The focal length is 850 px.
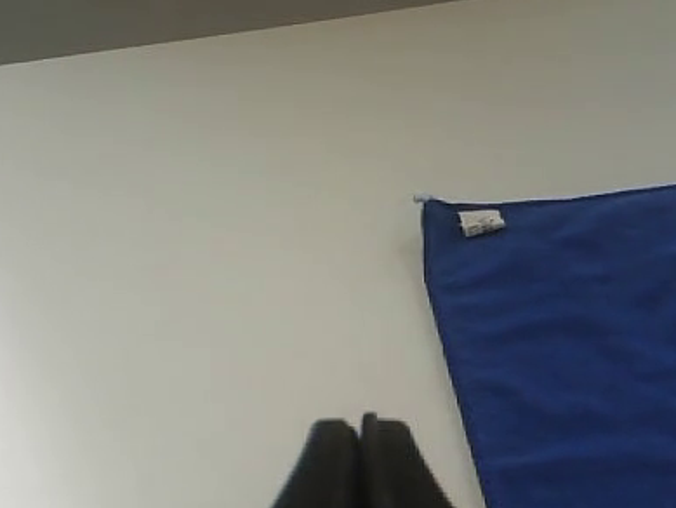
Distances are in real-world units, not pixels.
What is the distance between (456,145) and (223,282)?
199 mm

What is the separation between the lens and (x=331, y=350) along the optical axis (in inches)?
17.69

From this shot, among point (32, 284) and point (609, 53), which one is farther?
point (609, 53)

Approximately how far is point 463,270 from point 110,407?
205 millimetres

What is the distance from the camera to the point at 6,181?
61.3 centimetres

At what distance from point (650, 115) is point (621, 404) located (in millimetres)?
278

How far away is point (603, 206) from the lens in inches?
20.27

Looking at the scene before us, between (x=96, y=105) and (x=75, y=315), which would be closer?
(x=75, y=315)

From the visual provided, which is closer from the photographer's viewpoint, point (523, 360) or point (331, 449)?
point (331, 449)

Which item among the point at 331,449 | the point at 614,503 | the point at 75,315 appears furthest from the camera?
the point at 75,315

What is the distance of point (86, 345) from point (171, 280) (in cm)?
6.4

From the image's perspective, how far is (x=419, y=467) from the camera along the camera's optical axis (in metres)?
0.101

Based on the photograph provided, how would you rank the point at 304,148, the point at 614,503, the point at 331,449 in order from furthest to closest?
1. the point at 304,148
2. the point at 614,503
3. the point at 331,449

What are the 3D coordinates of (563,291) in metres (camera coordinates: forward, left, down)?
(0.462, -0.122, 0.020)

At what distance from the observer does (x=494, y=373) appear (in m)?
0.422

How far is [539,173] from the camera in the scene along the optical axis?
0.560m

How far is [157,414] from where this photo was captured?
0.428m

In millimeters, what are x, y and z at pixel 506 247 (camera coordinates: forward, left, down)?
(496, -98, -4)

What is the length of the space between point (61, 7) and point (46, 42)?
0.059 meters

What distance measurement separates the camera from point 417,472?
0.323ft

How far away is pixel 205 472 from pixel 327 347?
0.094 meters

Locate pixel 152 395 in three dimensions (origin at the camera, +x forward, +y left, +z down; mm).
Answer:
(437, 95, 72)

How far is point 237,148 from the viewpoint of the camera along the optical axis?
621mm
